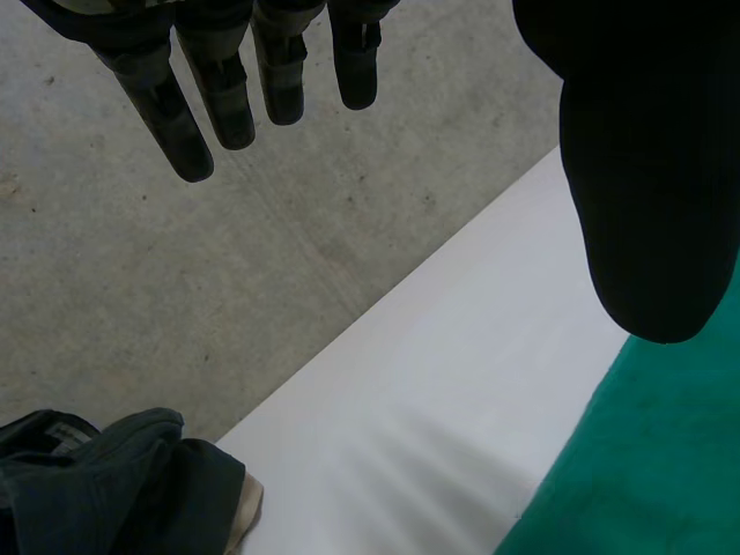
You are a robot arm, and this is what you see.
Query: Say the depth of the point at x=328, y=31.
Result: The depth of the point at x=328, y=31 is 68.6 cm.
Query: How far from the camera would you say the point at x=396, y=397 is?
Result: The distance between the lens and the point at x=396, y=397 is 41.4 cm.
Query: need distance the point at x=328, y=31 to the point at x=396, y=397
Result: The real-world distance between the point at x=328, y=31 and the point at x=396, y=397 is approximately 56.3 cm.
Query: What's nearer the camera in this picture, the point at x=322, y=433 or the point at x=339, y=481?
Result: Between the point at x=322, y=433 and the point at x=339, y=481, the one that comes first in depth is the point at x=339, y=481.
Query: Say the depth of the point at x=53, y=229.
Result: The scene depth at the point at x=53, y=229 is 55.5 cm.
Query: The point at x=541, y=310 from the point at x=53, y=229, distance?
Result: The distance separating the point at x=541, y=310 and the point at x=53, y=229 is roughly 56.9 cm.
